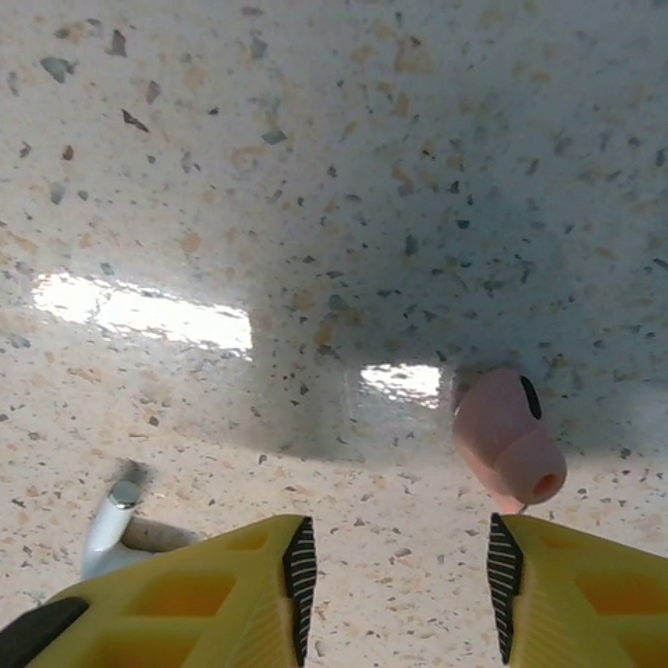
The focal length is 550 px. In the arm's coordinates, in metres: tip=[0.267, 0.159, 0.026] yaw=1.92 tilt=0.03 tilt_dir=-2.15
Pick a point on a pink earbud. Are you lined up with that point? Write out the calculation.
Pink earbud: at (507, 446)
Going straight down, the gripper lands at: (402, 478)
Gap right in the picture ~ 0.017 m
Gap up in the picture ~ 0.018 m
Picture right, in the arm's axes = (cos(yaw), sin(yaw)) = (cos(1.92), sin(1.92)) = (-0.342, 0.940)
Picture up, in the arm's axes = (-sin(yaw), cos(yaw)) = (-0.940, -0.342)
Move = gap right * picture right + gap up * picture up = 0.017 * (-0.342, 0.940) + 0.018 * (-0.940, -0.342) = (-0.023, 0.010) m
Goal = tip + move = (0.267, 0.159) + (-0.023, 0.010) = (0.244, 0.169) m
Distance to move = sqrt((-0.023)**2 + 0.010**2) = 0.025 m
Lined up (within 0.02 m)? 0.025 >= 0.02, so no
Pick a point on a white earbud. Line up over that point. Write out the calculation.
White earbud: at (110, 525)
Going straight down, the gripper lands at: (402, 478)
Gap right in the picture ~ -0.059 m
Gap up in the picture ~ -0.008 m
Picture right, in the arm's axes = (cos(yaw), sin(yaw)) = (cos(1.92), sin(1.92)) = (-0.342, 0.940)
Picture up, in the arm's axes = (-sin(yaw), cos(yaw)) = (-0.940, -0.342)
Move = gap right * picture right + gap up * picture up = -0.059 * (-0.342, 0.940) + (-0.008) * (-0.940, -0.342) = (0.028, -0.053) m
Goal = tip + move = (0.267, 0.159) + (0.028, -0.053) = (0.295, 0.106) m
Distance to move = sqrt(0.028**2 + (-0.053)**2) = 0.060 m
Lined up already (within 0.02 m)? 0.060 >= 0.02, so no
